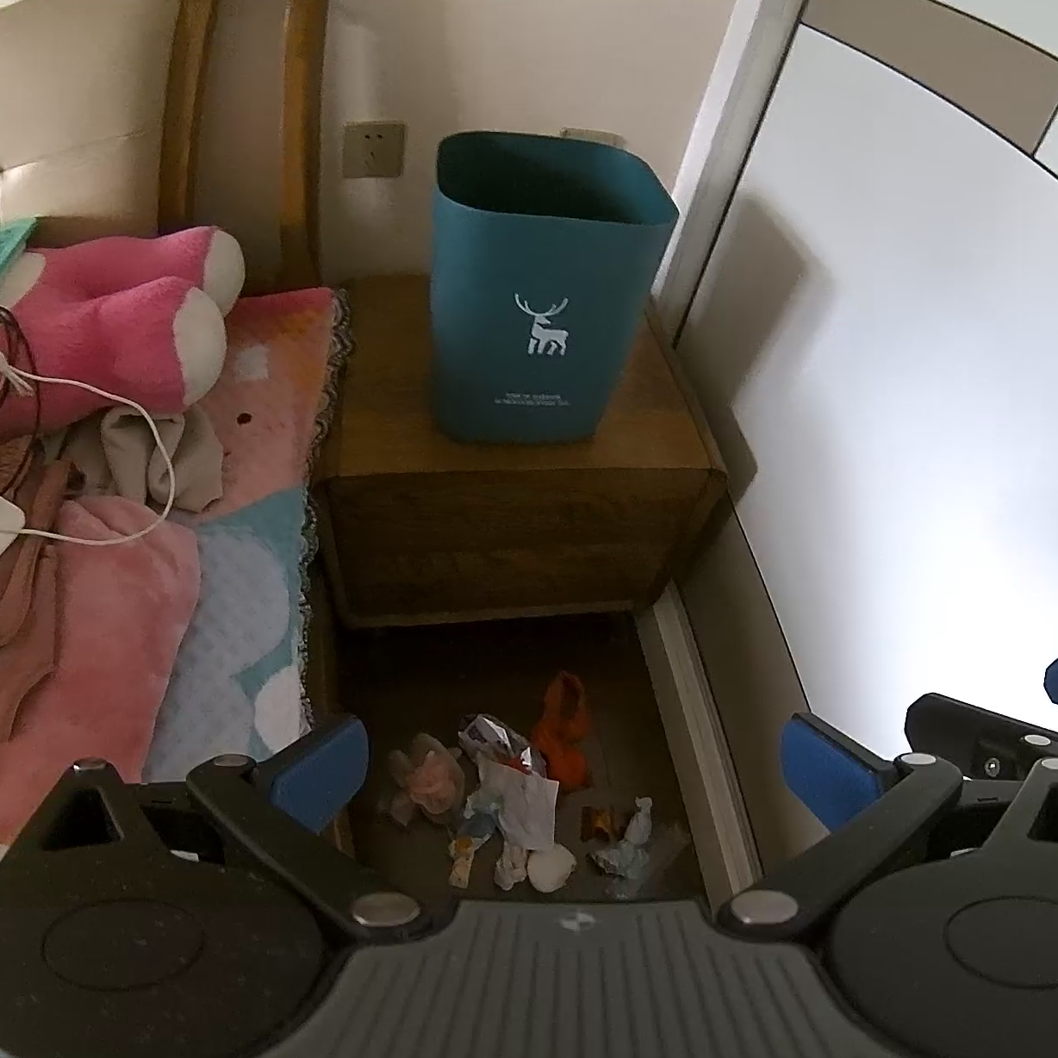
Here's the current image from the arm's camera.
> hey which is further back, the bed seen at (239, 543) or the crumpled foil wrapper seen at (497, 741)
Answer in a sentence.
In this photo, of the bed seen at (239, 543) and the crumpled foil wrapper seen at (497, 741), the more distant one is the crumpled foil wrapper.
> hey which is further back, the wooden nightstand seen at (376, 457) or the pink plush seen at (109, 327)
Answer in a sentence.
In this photo, of the wooden nightstand seen at (376, 457) and the pink plush seen at (109, 327), the more distant one is the wooden nightstand.
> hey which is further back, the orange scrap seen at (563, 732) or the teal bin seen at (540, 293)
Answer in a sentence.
In this photo, of the orange scrap seen at (563, 732) and the teal bin seen at (540, 293), the more distant one is the orange scrap.
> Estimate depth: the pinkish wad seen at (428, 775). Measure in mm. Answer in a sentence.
From the viewpoint of this photo, the pinkish wad seen at (428, 775) is 823 mm away.
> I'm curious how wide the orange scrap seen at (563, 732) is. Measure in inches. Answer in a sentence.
Edge to edge, the orange scrap seen at (563, 732) spans 3.4 in.
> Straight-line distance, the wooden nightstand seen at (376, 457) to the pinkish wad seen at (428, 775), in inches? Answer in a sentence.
The segment joining the wooden nightstand seen at (376, 457) and the pinkish wad seen at (428, 775) has a length of 17.2 in.
